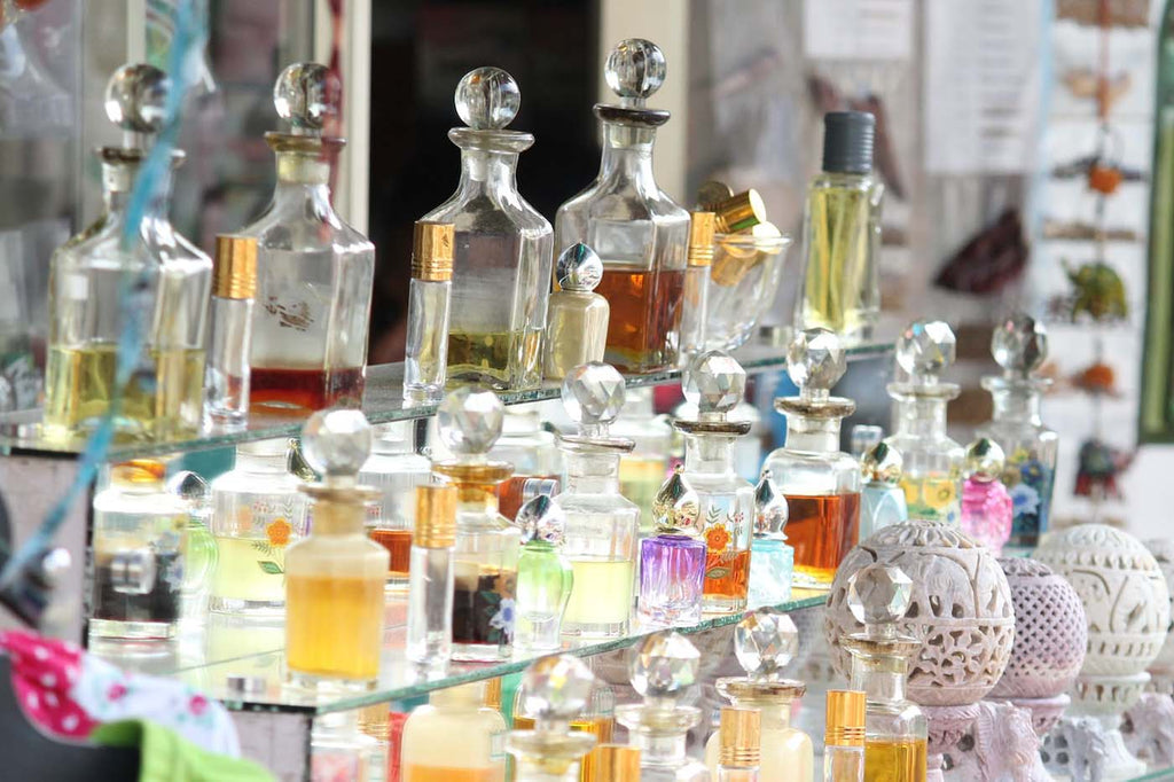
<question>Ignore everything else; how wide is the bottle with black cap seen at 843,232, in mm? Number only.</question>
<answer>41</answer>
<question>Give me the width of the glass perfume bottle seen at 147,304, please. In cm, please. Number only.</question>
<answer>6.2</answer>
